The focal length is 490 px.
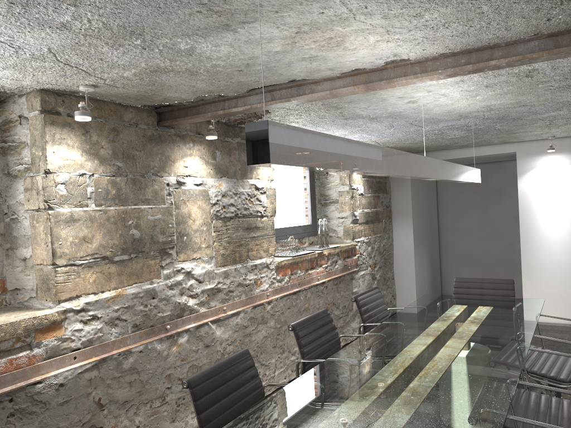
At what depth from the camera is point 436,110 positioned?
11.6 ft

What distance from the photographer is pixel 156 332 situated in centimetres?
292

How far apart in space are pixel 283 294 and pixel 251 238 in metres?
0.60

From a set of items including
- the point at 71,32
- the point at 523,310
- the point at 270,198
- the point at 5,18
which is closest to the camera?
the point at 5,18

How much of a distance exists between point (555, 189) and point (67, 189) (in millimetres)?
5312

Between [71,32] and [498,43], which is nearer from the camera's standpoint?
[71,32]

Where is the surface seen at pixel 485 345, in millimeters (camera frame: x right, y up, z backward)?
(1079, -712, -2670)

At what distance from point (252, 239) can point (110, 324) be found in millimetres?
1434

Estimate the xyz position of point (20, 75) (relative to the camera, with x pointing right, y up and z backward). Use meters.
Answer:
(-1.16, 0.61, -2.17)

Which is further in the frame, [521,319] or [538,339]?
[538,339]

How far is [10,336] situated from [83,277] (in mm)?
455

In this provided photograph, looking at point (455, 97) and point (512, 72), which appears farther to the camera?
point (455, 97)

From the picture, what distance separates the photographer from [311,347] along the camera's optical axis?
2900 millimetres

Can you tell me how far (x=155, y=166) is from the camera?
3012mm

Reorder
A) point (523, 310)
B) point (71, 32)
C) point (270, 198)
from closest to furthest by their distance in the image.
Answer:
point (71, 32) < point (523, 310) < point (270, 198)

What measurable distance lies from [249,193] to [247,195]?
0.09ft

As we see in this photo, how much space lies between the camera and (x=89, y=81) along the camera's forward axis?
2324mm

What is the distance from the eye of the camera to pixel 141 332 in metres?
2.83

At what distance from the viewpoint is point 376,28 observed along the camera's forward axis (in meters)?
1.82

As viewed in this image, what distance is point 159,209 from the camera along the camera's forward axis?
3.02m

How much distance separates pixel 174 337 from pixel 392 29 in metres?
2.22

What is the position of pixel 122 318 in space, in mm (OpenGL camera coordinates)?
(-903, -581, -2747)

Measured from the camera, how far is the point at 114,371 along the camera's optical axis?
268cm
